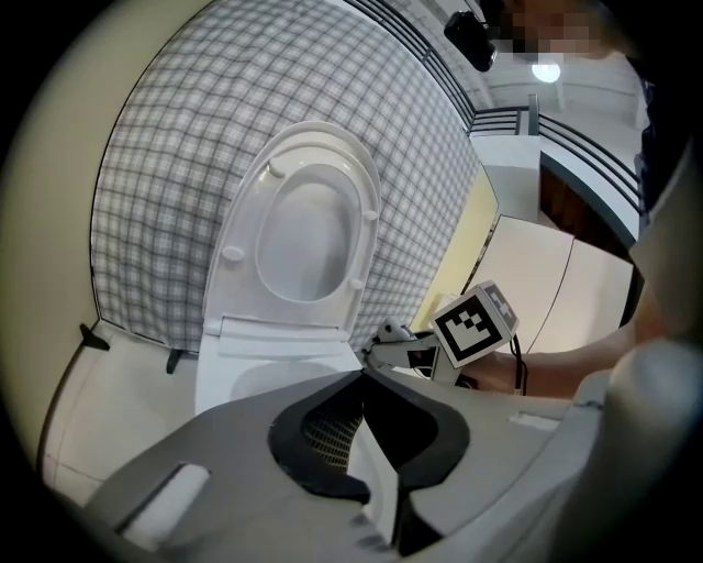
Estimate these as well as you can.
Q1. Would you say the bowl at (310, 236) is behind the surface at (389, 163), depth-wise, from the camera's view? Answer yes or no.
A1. No.

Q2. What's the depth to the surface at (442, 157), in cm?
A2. About 73.8 centimeters.

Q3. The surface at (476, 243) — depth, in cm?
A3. About 130.4 centimeters.

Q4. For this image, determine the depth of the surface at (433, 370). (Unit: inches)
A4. About 6.6 inches.

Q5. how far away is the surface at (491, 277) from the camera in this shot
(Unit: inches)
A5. About 55.8 inches.

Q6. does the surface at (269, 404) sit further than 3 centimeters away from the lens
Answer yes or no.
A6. Yes.

